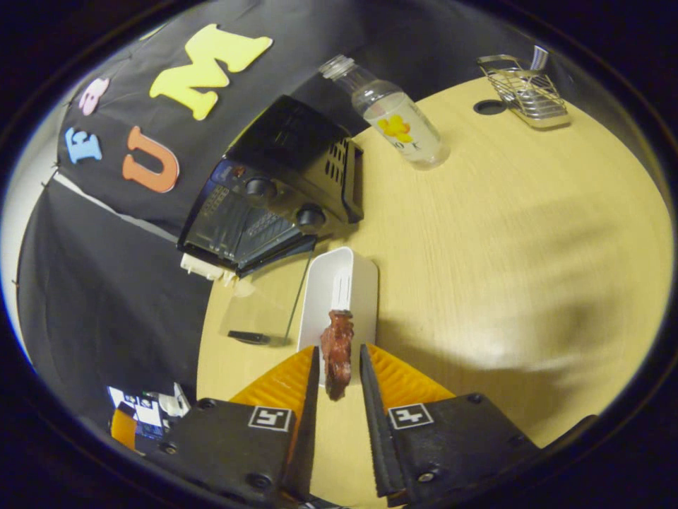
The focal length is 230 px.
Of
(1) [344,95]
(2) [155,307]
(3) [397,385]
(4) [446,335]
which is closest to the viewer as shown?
(3) [397,385]

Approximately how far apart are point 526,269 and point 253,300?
1.520ft

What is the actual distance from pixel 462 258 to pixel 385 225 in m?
0.122

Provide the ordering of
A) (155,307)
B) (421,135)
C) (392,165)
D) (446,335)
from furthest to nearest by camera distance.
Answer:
(155,307), (392,165), (421,135), (446,335)

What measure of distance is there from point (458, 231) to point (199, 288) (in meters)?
1.107

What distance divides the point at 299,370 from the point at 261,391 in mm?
29

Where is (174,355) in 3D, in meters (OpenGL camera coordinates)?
(-0.881, -0.613, -0.851)

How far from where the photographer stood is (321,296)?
0.830 ft

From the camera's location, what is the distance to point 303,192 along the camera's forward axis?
9.48 inches

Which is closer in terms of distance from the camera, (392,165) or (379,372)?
(379,372)

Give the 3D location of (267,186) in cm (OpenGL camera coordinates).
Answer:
(-7.5, 8.2, -22.0)

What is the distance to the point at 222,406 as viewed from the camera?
58 millimetres

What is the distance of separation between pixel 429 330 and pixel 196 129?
0.805m

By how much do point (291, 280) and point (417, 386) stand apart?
0.306 meters

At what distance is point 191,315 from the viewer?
2.820 ft

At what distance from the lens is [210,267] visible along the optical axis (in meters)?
0.694

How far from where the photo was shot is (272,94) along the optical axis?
1.368 ft

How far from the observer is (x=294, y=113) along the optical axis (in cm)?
29.2

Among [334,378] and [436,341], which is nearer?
[334,378]

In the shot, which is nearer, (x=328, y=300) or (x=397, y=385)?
(x=397, y=385)

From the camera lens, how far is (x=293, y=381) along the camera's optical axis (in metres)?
0.095

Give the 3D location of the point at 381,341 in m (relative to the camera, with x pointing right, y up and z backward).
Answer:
(0.042, -0.096, -0.205)

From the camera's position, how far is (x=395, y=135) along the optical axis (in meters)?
0.223
